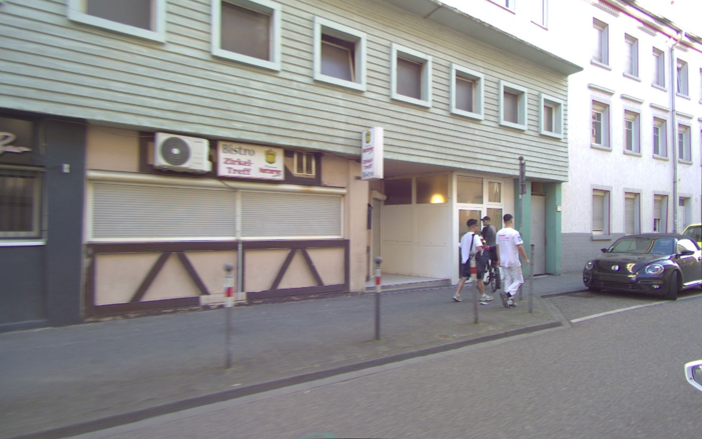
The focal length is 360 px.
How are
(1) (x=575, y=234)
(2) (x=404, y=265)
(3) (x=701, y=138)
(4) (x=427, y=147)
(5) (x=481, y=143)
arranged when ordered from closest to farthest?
1. (4) (x=427, y=147)
2. (5) (x=481, y=143)
3. (2) (x=404, y=265)
4. (1) (x=575, y=234)
5. (3) (x=701, y=138)

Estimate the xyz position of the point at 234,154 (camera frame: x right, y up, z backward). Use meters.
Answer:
(-2.13, 1.16, -6.44)

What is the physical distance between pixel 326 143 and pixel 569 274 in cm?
942

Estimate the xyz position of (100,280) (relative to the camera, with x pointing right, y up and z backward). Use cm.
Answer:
(-386, -85, -549)

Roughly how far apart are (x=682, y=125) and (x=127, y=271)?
72.9 feet

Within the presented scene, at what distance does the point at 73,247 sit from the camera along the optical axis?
528 cm

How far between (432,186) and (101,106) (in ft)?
31.4

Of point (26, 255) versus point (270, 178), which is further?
point (270, 178)

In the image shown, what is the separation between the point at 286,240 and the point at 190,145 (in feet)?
7.85

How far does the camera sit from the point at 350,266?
7840 mm

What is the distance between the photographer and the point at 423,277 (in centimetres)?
1010

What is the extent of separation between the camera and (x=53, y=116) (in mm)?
5011

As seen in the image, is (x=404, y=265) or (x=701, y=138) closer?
(x=404, y=265)

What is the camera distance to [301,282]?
24.0 feet

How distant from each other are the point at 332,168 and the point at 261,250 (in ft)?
7.31

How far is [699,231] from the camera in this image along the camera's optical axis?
1324 centimetres

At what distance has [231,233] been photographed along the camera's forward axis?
663cm

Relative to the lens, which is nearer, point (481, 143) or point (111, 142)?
point (111, 142)

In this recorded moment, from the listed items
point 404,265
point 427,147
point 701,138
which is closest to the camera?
point 427,147

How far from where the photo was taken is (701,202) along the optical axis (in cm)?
1766

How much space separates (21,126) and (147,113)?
155 centimetres

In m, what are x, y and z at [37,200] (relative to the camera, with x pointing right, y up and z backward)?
(-4.54, 0.30, -5.16)

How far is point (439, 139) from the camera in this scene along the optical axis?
8874 mm
